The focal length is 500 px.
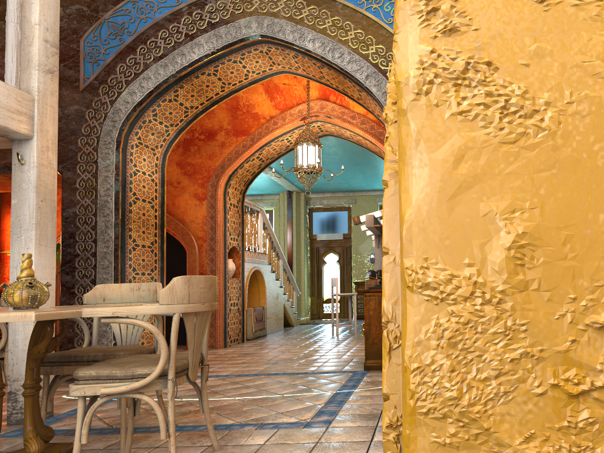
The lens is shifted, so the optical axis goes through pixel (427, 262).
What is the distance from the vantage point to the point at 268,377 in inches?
243

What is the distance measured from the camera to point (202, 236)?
9725 mm

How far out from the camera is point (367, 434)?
11.9ft

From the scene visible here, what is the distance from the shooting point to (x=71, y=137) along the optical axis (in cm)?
658

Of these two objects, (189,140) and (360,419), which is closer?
(360,419)

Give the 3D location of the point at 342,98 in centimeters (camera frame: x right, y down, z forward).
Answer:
(-159, -313, 960)

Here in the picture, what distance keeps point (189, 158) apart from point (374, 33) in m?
5.15

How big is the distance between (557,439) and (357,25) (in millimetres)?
6916

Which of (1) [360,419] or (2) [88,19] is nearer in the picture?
(1) [360,419]

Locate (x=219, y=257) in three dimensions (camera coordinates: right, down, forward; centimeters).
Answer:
(-390, -10, 961)

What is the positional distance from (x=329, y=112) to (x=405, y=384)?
31.9ft

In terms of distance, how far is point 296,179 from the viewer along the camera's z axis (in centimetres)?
1527

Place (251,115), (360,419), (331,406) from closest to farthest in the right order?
1. (360,419)
2. (331,406)
3. (251,115)

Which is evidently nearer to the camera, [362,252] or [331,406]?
[331,406]

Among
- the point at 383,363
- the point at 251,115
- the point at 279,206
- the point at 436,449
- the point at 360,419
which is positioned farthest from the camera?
the point at 279,206

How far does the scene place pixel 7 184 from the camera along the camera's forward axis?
7.16 meters

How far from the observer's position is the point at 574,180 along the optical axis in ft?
1.99

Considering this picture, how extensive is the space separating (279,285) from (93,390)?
10.7 metres

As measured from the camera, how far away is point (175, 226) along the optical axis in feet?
31.9

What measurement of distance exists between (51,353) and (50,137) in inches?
85.4

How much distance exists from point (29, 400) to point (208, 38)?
517 centimetres

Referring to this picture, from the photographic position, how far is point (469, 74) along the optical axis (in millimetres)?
609

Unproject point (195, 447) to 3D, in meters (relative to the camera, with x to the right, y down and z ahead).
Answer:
(-1.55, 1.28, 3.46)
